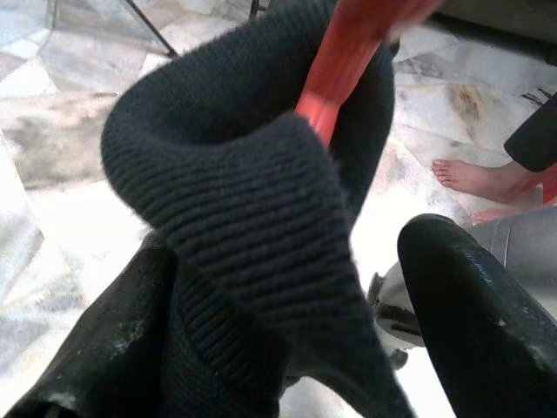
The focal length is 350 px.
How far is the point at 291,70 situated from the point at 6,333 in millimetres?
844

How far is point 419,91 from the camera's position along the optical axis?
1.076 metres

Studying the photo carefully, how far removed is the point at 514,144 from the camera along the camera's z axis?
2.650 feet

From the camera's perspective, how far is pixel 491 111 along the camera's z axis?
1.067m

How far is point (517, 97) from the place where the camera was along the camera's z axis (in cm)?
110.3

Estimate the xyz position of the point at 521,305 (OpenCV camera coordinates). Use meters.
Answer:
(0.043, 0.017, 0.061)

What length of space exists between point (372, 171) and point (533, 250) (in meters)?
0.221

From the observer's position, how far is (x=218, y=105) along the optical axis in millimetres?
72

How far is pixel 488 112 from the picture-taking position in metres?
1.064

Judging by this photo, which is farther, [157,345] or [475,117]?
[475,117]

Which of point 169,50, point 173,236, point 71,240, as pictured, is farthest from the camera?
point 169,50

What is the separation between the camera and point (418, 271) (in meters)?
0.091

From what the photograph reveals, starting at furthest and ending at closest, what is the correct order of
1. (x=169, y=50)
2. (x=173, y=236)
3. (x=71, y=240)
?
(x=169, y=50) > (x=71, y=240) > (x=173, y=236)

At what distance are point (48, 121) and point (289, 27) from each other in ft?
3.429

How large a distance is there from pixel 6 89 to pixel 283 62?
117.1cm

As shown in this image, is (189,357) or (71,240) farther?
(71,240)

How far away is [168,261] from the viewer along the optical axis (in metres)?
0.069

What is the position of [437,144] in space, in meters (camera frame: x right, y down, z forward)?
(0.451, -0.192, 0.994)

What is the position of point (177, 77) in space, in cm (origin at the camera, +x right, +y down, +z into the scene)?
(-2.1, -2.7, 6.9)

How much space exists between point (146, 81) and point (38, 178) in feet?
3.073

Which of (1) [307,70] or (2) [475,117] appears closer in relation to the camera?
(1) [307,70]

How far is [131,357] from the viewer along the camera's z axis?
0.055 meters

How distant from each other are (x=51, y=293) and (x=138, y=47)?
0.741m
